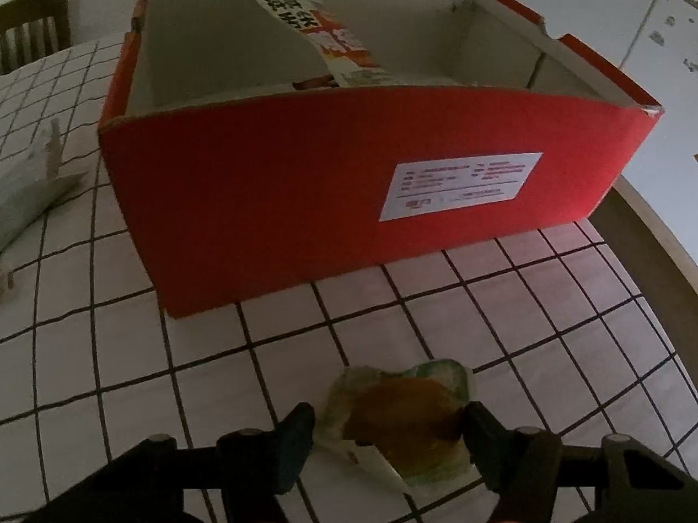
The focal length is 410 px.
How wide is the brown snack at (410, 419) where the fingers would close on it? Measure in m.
Around 0.037 m.
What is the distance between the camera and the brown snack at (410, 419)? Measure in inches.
Around 5.3 in.
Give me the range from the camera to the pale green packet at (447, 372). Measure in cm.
Around 16.1 cm.
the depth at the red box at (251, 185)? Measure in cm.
Around 13.0 cm.
